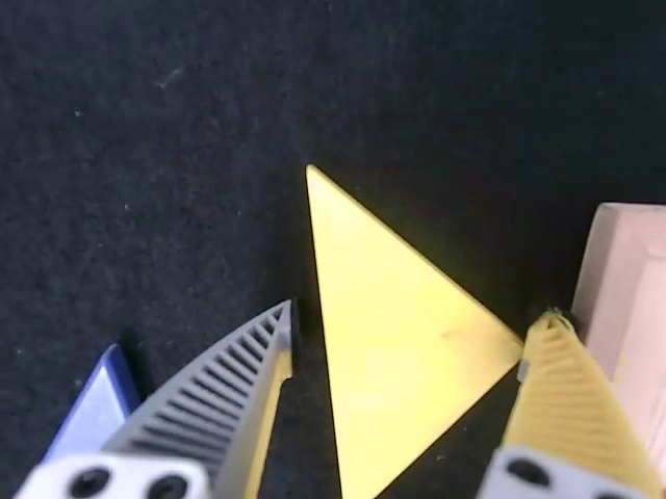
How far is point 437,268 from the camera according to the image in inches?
4.39

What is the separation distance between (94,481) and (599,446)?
8.0cm

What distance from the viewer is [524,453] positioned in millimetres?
73

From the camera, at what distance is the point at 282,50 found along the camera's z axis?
0.322 feet

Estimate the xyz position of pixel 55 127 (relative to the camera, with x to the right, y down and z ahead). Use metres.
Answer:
(-0.058, -0.025, 0.103)

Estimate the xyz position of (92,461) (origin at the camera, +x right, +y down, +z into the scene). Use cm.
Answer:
(-3.5, 3.3, 7.2)

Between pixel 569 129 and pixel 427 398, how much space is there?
0.070 meters

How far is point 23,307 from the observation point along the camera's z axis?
11.5 centimetres

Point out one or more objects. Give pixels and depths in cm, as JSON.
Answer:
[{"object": "yellow triangle", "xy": [385, 344], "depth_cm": 11.5}]

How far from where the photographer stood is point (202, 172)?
4.16 inches

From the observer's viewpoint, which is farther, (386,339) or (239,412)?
(386,339)

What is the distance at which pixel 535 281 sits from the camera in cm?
11.3

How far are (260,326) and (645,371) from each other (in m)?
0.089

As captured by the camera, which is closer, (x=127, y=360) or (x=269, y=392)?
(x=269, y=392)

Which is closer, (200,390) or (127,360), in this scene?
(200,390)

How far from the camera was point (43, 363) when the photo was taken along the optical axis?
0.391ft

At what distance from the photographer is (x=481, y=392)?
116mm

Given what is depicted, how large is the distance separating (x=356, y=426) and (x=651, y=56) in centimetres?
10.7
